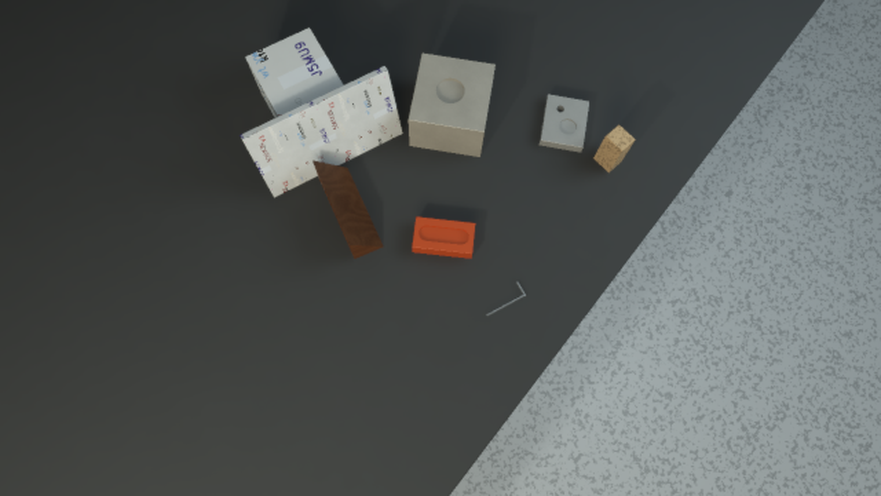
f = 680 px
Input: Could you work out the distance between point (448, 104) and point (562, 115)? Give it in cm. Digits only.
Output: 15
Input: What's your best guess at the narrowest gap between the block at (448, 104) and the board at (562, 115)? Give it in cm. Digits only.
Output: 7
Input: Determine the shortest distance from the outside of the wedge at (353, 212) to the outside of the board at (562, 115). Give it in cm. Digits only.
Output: 23
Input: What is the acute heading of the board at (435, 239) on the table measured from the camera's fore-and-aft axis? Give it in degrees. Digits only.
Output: 87
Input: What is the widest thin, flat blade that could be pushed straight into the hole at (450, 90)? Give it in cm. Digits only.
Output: 3
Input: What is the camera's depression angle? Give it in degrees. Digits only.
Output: 72
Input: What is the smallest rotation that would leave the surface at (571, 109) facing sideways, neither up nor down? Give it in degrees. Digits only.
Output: 90
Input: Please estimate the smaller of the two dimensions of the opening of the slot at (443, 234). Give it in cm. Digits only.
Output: 2
